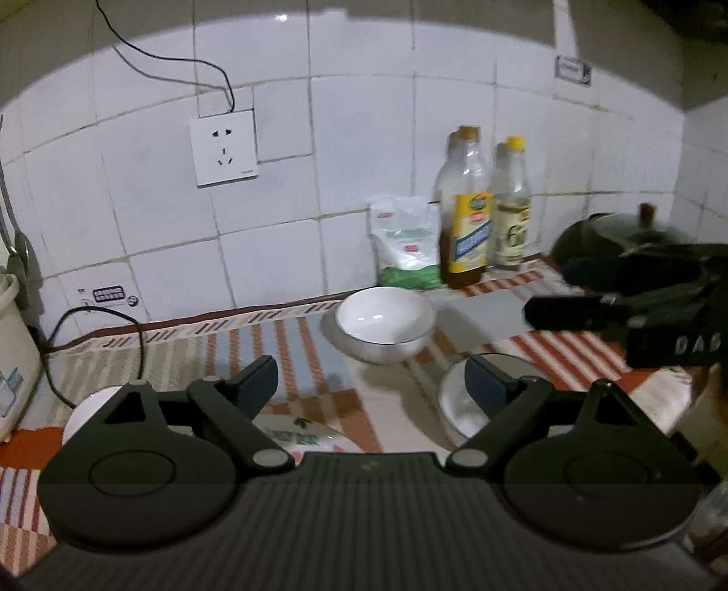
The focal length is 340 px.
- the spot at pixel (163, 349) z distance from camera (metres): 0.429
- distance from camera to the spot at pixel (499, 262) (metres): 0.569
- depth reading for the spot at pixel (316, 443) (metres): 0.270
